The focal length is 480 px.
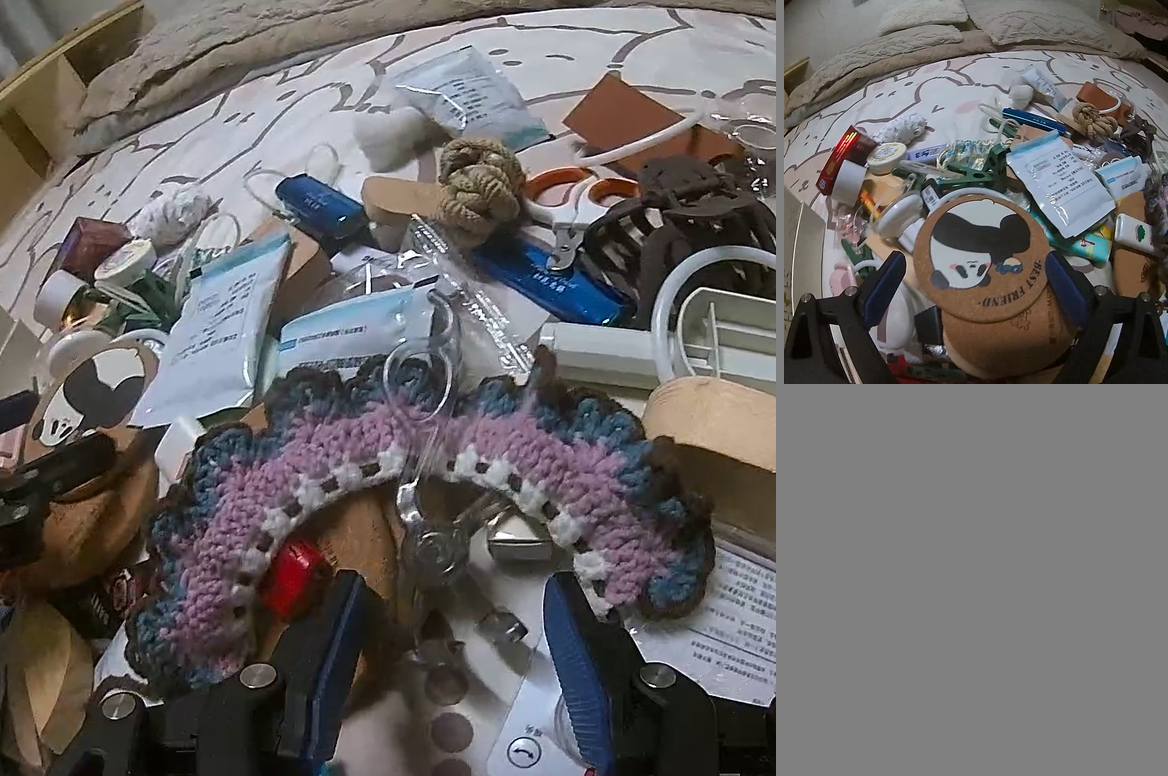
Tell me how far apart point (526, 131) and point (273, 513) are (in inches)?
10.43

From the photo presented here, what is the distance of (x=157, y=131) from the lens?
26.17 inches

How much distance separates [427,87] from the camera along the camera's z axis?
271 millimetres

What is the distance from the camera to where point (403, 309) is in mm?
157

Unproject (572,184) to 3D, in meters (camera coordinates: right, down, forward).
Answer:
(0.089, -0.107, 0.219)

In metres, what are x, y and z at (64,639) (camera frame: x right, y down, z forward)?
(-0.135, 0.091, 0.143)

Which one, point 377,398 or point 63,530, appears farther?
point 63,530

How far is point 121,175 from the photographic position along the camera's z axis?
609 millimetres

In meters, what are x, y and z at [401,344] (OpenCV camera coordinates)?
(0.004, -0.014, 0.153)

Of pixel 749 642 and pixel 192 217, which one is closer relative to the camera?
pixel 749 642

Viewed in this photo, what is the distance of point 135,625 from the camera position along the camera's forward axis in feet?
0.369

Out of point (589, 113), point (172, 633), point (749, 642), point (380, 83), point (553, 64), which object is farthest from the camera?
point (380, 83)

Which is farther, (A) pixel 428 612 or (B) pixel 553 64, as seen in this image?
(B) pixel 553 64

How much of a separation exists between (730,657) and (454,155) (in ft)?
0.726

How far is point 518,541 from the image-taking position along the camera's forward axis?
0.117 metres

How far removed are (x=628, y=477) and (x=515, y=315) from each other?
103mm

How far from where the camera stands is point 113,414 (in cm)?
21.4

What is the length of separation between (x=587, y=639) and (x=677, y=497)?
0.040 m

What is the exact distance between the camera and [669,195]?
0.143 meters

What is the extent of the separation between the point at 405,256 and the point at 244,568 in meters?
0.128

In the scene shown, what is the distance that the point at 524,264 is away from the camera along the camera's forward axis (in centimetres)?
19.3

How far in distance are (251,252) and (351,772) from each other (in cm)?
22.2

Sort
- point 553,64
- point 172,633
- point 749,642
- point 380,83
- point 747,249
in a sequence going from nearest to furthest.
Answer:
point 749,642 → point 172,633 → point 747,249 → point 553,64 → point 380,83
